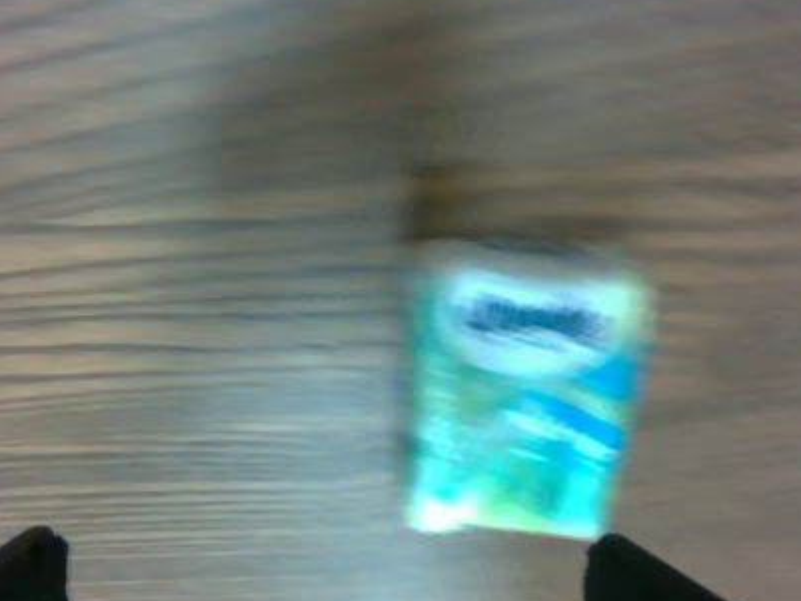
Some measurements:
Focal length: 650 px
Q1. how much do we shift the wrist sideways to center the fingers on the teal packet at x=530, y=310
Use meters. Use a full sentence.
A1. The side-to-side move that centers the gripper on the teal packet at x=530, y=310 is 0.039 meters to the right.

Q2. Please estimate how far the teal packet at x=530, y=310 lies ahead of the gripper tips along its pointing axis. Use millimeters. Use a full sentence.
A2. Depth-wise, along the approach, the teal packet at x=530, y=310 lies in front of the fingers by 54 millimeters.

